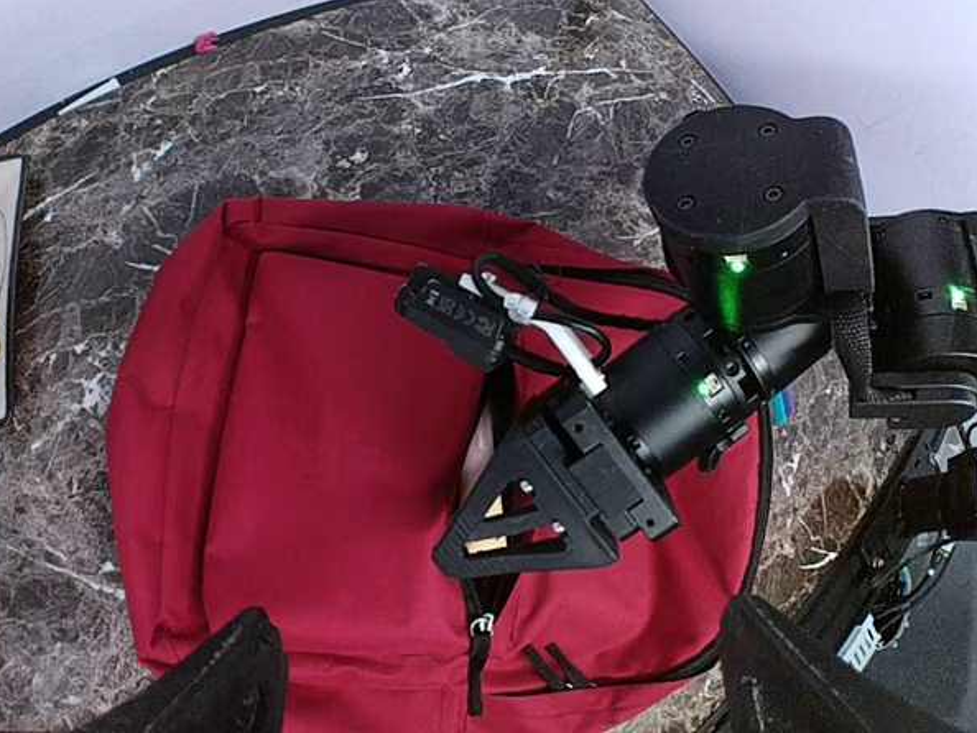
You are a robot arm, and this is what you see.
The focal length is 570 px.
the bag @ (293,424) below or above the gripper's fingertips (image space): above
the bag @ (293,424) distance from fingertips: 23.3 centimeters
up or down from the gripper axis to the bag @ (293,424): down
